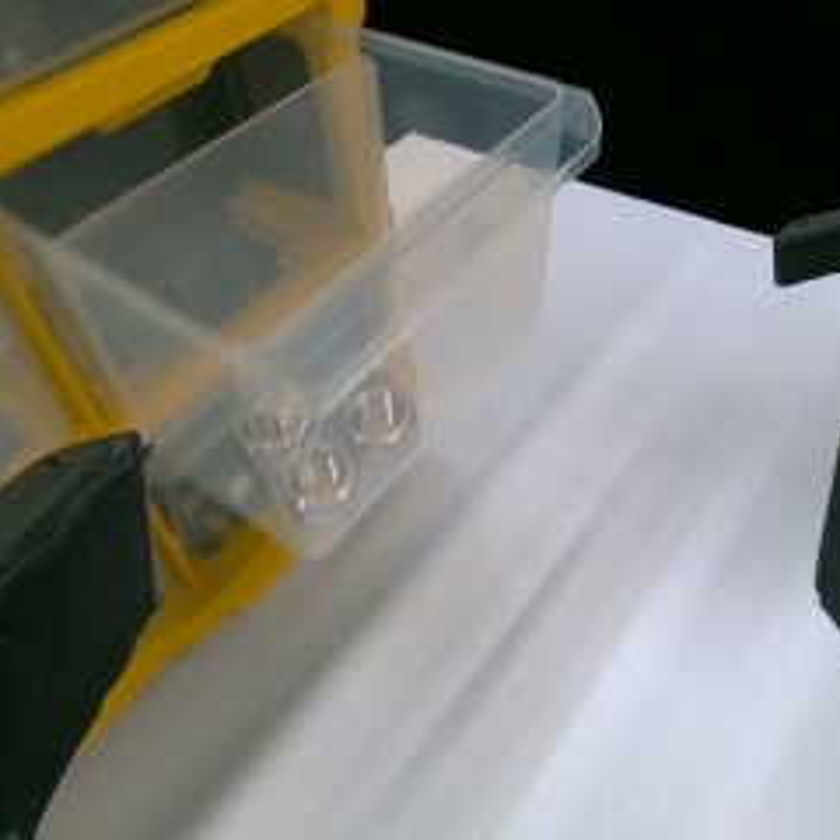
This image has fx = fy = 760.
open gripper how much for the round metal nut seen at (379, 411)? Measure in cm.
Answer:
roughly 1.6 cm
